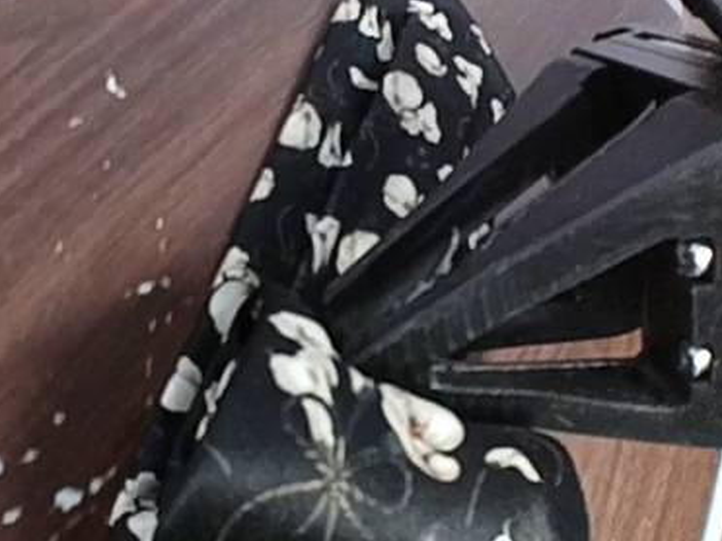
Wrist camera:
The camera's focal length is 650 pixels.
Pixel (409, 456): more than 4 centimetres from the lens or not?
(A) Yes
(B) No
(A)
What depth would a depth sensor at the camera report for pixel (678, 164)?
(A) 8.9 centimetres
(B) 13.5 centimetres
(A)
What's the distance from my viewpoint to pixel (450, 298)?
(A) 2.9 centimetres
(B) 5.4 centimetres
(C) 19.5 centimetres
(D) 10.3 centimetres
(D)
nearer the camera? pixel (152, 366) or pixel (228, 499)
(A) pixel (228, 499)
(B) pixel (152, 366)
(A)
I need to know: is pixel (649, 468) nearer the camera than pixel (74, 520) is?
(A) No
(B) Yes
(A)
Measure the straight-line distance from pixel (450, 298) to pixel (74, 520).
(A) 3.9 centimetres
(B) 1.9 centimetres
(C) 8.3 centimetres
(C)
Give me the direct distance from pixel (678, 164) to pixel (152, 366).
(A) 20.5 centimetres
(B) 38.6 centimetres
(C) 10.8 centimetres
(C)
